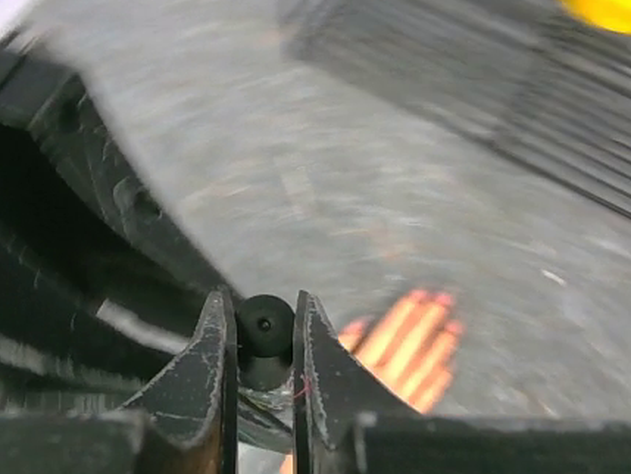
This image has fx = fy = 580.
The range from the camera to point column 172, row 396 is 83 mm.
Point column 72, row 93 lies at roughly 131 mm from the camera.
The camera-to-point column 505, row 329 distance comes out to 474 mm.
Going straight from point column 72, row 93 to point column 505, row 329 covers 415 mm.
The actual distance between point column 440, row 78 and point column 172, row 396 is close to 525 mm.
